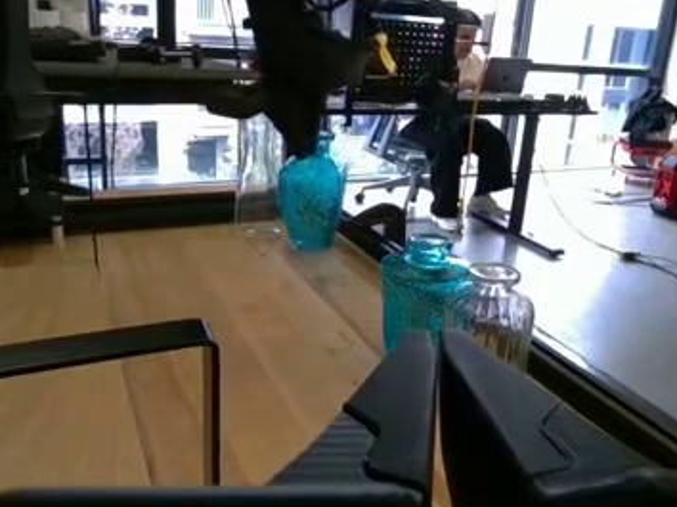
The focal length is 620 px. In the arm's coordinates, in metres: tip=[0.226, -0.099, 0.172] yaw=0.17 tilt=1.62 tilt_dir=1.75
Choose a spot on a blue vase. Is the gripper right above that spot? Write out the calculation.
Blue vase: pixel (427, 278)
Spot straight below the gripper: below the image
Offset right in the image ≈ 0.033 m
Offset up in the image ≈ 0.322 m
Image right, in the arm's axes = (cos(yaw), sin(yaw)) = (cos(0.17), sin(0.17)) = (0.986, 0.169)
Image up, in the arm's axes = (-sin(yaw), cos(yaw)) = (-0.169, 0.986)
Move = offset right × image right + offset up × image up = 0.033 × (0.986, 0.169) + 0.322 × (-0.169, 0.986) = (-0.022, 0.323) m
Goal = tip + move = (0.226, -0.099) + (-0.022, 0.323) = (0.204, 0.224) m
Length of the move = √((-0.022)² + 0.323²) = 0.324 m
Lined up (within 0.02 m)? 0.324 ≥ 0.02, so no
